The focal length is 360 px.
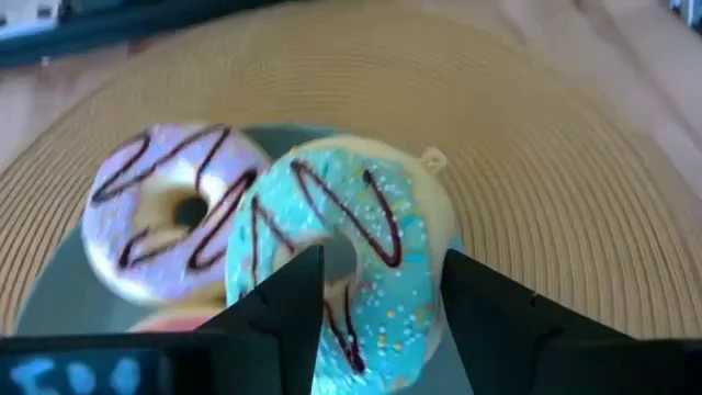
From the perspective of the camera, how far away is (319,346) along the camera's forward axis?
4.07 inches

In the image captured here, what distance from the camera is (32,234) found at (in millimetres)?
202

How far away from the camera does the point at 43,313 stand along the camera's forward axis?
0.582ft

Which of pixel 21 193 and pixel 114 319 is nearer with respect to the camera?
pixel 114 319

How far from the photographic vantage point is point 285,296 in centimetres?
7.2

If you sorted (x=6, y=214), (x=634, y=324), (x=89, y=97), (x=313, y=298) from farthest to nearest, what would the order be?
(x=89, y=97) > (x=6, y=214) > (x=634, y=324) > (x=313, y=298)

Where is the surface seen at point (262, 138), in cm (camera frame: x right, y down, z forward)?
(-5.8, -3.9, 22.5)

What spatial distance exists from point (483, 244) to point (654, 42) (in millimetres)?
225

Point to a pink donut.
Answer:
(165,322)

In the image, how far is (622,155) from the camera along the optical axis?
0.217 metres

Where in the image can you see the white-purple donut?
(165,209)

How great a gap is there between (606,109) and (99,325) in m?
0.327

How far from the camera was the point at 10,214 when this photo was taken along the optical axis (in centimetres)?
20.9

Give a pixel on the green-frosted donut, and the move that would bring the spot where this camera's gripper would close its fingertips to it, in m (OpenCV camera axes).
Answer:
(362, 209), offset (-0.008, -0.017, -0.004)

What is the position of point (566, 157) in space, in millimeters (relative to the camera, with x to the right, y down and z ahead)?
(130, -27, 216)

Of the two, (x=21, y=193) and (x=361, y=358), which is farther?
(x=21, y=193)

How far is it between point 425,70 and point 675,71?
177 mm

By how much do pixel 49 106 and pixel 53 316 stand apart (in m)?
0.156

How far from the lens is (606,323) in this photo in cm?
17.0

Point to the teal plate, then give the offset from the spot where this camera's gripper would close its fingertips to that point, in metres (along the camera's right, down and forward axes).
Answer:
(49,302), offset (-0.166, 0.033, 0.071)

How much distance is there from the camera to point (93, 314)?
179 millimetres
